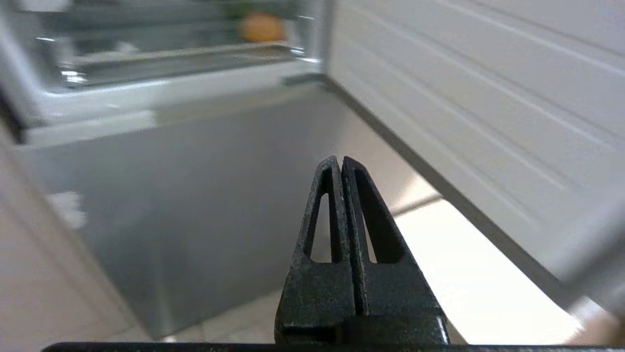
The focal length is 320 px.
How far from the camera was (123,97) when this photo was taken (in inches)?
22.10

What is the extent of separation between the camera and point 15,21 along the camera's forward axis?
45.7cm

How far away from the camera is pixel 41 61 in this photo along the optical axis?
0.498 meters

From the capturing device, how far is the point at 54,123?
539mm

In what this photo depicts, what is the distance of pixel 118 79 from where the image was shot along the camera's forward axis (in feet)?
1.905

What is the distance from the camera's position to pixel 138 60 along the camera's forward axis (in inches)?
23.46

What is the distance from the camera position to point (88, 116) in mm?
559
